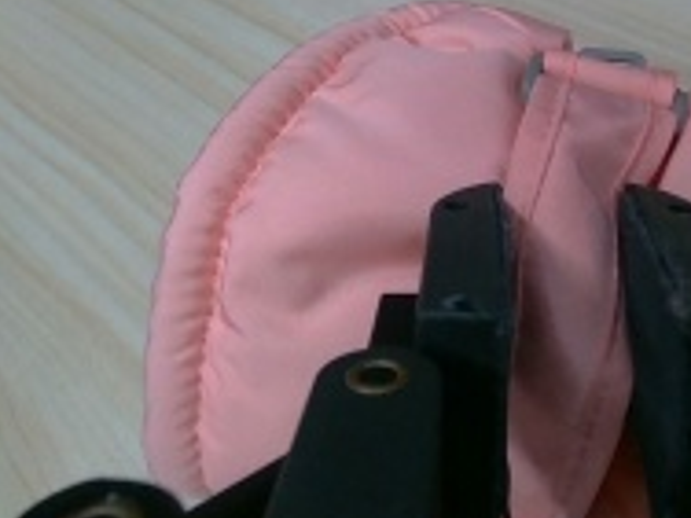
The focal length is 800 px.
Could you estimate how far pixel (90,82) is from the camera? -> It's about 0.222m away.
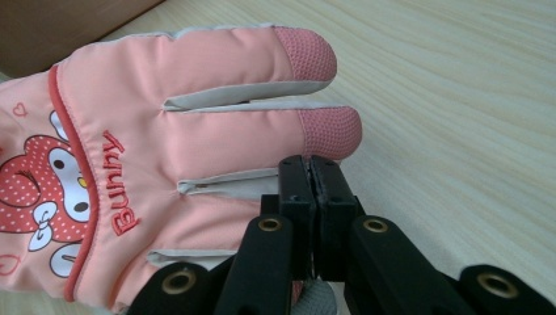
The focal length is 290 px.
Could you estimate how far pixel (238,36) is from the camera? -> It's about 0.094m away.
